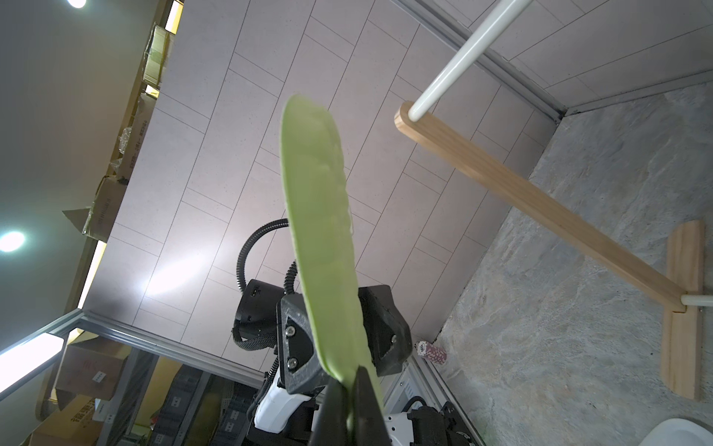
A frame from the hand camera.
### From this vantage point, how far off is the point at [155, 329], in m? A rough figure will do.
0.74 m

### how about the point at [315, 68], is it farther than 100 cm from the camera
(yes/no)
no

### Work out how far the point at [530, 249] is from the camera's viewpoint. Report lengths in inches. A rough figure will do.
23 in

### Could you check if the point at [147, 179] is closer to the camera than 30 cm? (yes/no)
no

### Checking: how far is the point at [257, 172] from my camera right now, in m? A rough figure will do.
0.68 m

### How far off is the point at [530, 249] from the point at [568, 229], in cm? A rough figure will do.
35 cm

